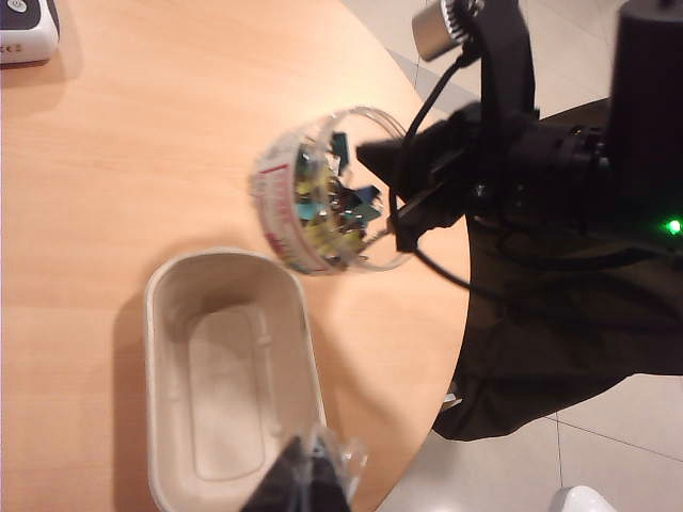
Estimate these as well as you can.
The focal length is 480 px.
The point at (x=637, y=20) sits 181 mm from the camera.
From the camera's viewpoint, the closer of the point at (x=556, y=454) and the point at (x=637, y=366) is the point at (x=637, y=366).
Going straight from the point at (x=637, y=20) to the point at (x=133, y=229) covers 364 mm.
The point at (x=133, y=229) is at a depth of 398 mm.
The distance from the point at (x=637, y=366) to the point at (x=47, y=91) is 750 mm.
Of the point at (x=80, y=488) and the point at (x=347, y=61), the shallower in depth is the point at (x=80, y=488).
